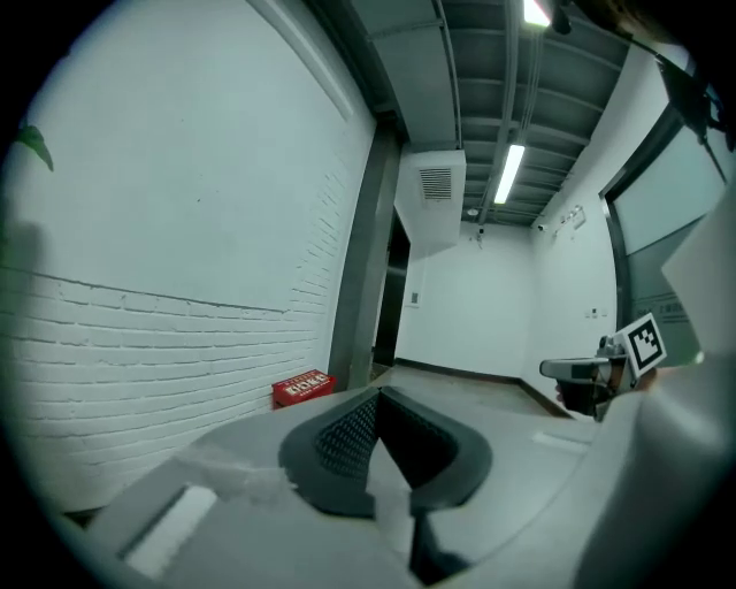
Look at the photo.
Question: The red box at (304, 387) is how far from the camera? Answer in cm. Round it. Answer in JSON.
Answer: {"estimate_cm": 99}

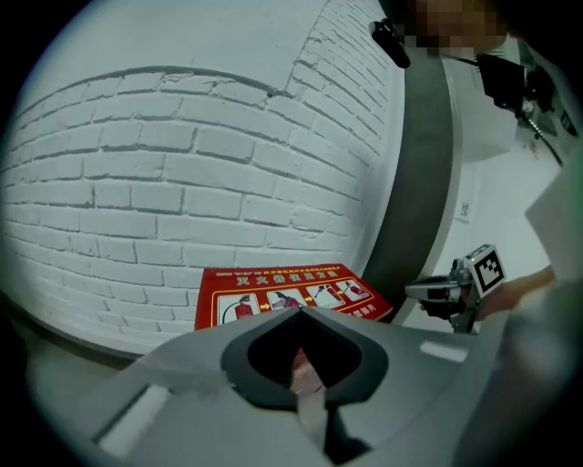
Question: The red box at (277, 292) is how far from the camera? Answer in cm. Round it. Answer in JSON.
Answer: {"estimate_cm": 23}

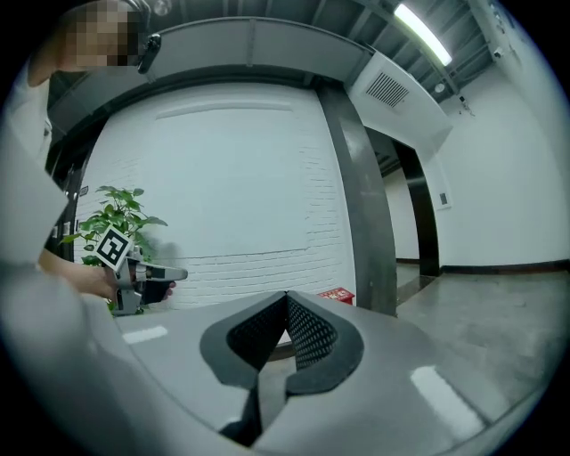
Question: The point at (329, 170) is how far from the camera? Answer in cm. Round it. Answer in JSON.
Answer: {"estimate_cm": 133}

